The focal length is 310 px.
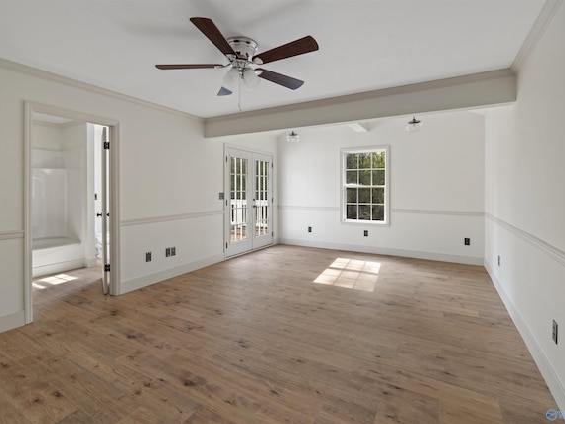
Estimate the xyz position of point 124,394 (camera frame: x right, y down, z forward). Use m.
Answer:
(-1.02, 1.18, 1.94)

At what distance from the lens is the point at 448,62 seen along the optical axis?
9.61ft

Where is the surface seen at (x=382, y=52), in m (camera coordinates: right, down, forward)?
(0.86, -1.37, 2.69)

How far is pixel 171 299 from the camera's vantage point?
366 centimetres

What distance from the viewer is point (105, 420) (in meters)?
1.71

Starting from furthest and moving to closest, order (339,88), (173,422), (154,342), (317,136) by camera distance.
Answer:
(317,136), (339,88), (154,342), (173,422)

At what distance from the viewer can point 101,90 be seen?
350 centimetres

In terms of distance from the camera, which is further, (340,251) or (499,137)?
(340,251)

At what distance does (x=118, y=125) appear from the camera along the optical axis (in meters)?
3.75

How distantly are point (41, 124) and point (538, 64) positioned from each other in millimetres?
6703

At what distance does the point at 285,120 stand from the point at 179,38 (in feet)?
6.82

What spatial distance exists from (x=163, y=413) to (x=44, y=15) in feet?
8.86

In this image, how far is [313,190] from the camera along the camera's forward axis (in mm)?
6968

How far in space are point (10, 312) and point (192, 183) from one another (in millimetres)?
2753

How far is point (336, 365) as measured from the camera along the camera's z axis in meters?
2.32

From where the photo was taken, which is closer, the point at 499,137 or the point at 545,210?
the point at 545,210

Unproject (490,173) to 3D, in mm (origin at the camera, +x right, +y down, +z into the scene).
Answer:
(3093, -580, 4750)

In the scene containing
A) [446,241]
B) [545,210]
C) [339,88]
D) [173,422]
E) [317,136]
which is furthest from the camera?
[317,136]

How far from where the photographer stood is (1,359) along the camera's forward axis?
7.59 feet

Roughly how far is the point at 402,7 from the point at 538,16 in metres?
0.97

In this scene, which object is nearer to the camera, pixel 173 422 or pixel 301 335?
pixel 173 422

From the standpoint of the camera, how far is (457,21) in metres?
2.23

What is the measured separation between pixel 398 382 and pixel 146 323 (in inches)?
90.9
